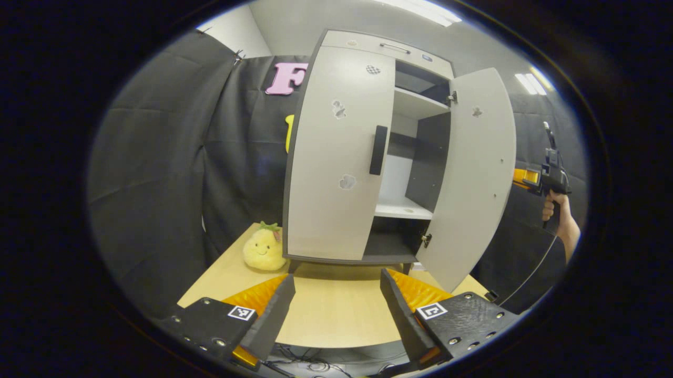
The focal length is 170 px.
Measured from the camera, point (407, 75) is 49.3 cm away.
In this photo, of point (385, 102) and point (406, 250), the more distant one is point (406, 250).
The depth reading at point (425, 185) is 64.2 cm.
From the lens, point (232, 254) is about 65.0 cm away.
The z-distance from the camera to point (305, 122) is 42.4 cm.
